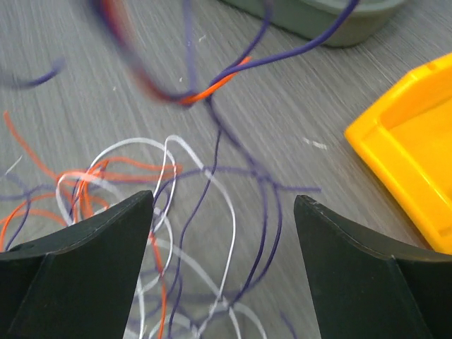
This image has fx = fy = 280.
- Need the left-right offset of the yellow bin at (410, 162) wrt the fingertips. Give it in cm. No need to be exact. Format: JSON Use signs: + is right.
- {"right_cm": 14}
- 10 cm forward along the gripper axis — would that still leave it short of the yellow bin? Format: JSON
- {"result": false}
